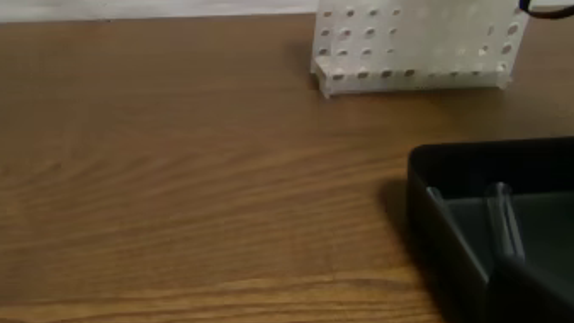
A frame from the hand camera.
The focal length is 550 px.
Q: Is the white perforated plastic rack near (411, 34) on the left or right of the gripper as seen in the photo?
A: Looks like right.
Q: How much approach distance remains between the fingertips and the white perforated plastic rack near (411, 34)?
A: Around 38 cm to go.
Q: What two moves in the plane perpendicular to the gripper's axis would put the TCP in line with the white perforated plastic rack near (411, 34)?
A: Move 16 cm to the right and 10 cm down.
